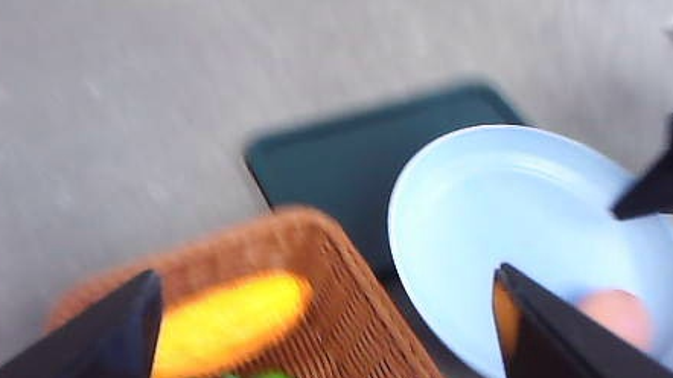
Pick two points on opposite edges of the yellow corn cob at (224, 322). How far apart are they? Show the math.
Actual size ~ 5.0 cm
Endpoints: (213, 287), (238, 364)
Apparent size = sqrt((238 - 213)**2 + (364 - 287)**2) = 81 px
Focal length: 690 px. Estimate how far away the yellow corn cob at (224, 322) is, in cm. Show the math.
Depth = focal length * actual size / apparent size = 690 * 5.0 / 81 = 42.6 cm
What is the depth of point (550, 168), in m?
0.557
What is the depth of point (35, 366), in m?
0.089
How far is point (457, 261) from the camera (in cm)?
49.2
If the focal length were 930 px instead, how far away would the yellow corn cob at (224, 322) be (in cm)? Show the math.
Depth = focal length * actual size / apparent size = 930 * 5.0 / 81 = 57.4 cm
